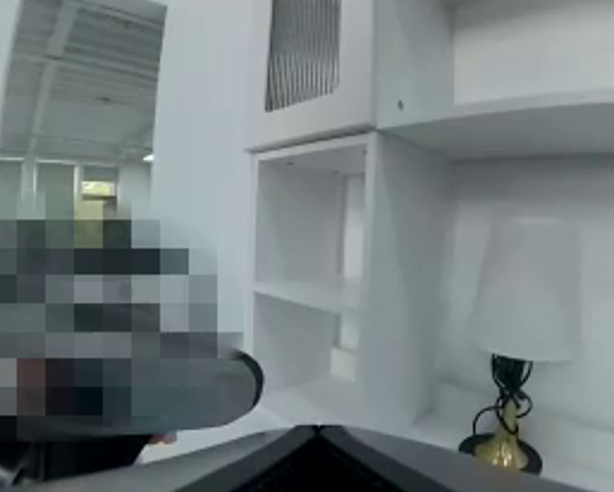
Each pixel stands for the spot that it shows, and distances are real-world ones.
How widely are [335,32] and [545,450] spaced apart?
74.6cm

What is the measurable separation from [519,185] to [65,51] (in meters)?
3.349

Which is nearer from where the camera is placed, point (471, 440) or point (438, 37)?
point (471, 440)

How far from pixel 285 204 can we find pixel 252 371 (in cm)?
58.8

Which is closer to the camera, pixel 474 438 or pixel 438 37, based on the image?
pixel 474 438

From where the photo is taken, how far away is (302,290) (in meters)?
0.631

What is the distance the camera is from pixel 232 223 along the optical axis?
119.6 cm

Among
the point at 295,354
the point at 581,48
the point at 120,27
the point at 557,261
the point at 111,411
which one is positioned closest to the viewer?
the point at 111,411

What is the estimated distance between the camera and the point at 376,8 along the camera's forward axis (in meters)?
0.444

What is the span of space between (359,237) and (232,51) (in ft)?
2.927

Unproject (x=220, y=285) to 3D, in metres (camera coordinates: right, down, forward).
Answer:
(-0.306, 0.139, 1.259)

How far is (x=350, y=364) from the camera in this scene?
798 mm

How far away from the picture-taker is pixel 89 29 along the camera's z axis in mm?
2252

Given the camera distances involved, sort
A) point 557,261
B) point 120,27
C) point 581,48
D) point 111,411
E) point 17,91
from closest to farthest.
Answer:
point 111,411
point 557,261
point 581,48
point 120,27
point 17,91

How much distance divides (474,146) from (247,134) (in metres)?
0.399

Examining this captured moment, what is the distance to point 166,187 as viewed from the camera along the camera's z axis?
5.445 ft

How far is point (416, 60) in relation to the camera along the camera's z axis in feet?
1.707

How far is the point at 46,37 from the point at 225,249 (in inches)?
97.91

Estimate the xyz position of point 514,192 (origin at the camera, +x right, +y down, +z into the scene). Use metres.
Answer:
(0.350, -0.092, 0.550)

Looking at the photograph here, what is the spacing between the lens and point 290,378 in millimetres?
749

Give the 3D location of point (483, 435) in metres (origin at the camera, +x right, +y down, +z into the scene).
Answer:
(0.285, 0.309, 0.504)

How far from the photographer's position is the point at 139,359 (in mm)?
110

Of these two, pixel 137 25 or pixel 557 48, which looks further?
pixel 137 25
